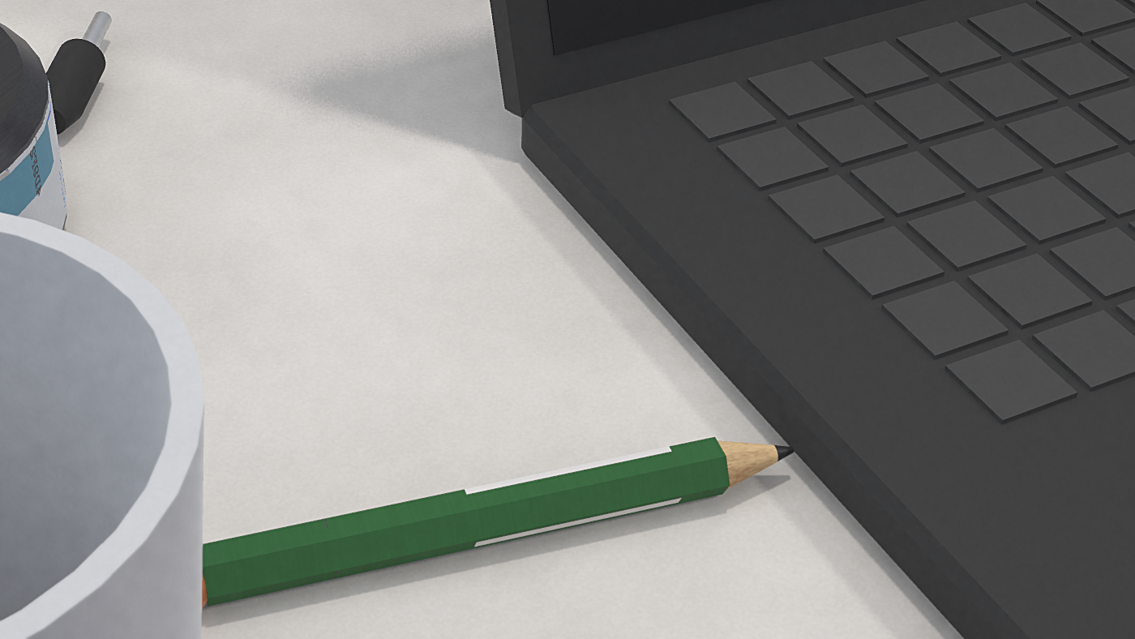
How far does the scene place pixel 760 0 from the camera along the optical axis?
0.431 m

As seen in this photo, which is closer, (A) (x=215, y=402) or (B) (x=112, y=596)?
(B) (x=112, y=596)

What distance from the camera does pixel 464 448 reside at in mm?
349

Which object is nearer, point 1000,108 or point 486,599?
point 486,599

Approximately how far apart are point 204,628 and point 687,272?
111 millimetres

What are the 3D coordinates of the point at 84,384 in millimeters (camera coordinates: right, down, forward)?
(-51, 7, 213)

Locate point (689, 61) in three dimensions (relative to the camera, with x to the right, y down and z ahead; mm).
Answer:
(26, -55, 428)

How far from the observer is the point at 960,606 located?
0.313 meters

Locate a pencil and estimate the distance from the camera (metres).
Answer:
[476, 517], 0.324 metres

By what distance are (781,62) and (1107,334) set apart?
104 millimetres

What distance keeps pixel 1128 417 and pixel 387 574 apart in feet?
0.417

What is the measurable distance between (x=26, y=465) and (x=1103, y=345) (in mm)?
202

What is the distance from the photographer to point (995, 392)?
344 millimetres

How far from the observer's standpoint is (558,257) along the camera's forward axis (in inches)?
15.47

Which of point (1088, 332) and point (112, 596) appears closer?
point (112, 596)

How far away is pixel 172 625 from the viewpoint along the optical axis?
0.187 metres

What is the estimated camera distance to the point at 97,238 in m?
0.394

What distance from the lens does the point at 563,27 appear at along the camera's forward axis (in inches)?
16.18
